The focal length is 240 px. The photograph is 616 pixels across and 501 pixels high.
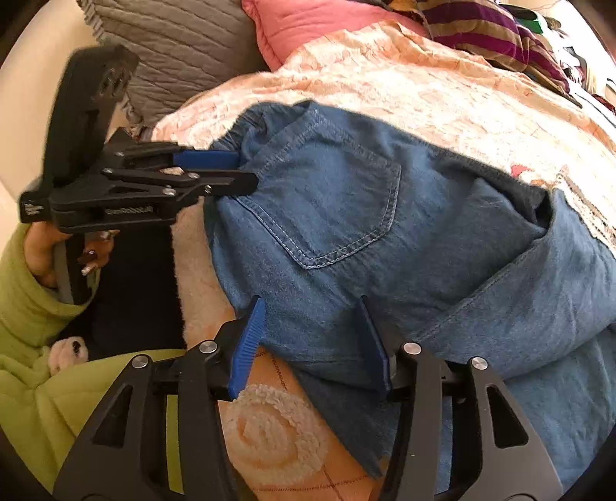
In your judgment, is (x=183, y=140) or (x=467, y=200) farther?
(x=183, y=140)

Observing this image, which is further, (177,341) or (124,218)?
(177,341)

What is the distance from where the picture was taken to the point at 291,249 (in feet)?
0.464

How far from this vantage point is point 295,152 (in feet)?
0.561

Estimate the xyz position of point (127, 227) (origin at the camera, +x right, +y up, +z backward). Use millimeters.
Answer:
(-101, 11, -105)

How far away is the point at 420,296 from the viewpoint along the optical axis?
0.109 meters

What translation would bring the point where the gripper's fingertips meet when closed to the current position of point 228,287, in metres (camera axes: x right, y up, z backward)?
(-0.048, 0.012, -0.006)

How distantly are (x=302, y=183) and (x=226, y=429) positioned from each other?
17.0 centimetres

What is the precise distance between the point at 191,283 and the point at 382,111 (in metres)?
0.291

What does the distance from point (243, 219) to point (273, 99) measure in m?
0.283

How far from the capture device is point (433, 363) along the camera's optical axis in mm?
64

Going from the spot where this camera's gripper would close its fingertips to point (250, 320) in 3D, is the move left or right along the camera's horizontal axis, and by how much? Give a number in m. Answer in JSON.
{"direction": "left", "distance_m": 0.025}

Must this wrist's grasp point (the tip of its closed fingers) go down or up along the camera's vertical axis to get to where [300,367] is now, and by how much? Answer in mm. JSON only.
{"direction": "down", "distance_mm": 22}

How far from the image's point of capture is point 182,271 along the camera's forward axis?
0.180 m

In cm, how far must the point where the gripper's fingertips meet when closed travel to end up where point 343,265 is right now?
3.2

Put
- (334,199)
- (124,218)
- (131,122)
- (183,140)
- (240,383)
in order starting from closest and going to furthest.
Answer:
(240,383) → (124,218) → (334,199) → (183,140) → (131,122)

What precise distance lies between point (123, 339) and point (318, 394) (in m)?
0.173

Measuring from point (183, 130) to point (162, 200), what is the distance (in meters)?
0.292

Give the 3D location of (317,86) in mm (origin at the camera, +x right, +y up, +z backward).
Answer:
(18, 277, -343)

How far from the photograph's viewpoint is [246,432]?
98mm

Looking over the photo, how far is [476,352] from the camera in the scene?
0.263ft

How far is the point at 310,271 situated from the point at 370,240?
39 millimetres

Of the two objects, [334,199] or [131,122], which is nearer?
[334,199]

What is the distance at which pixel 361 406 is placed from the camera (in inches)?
3.42

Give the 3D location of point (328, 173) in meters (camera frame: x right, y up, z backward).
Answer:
(0.016, 0.055, -0.171)

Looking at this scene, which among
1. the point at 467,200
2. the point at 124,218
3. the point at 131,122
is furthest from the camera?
the point at 131,122

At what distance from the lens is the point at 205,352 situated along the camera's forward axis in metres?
0.071
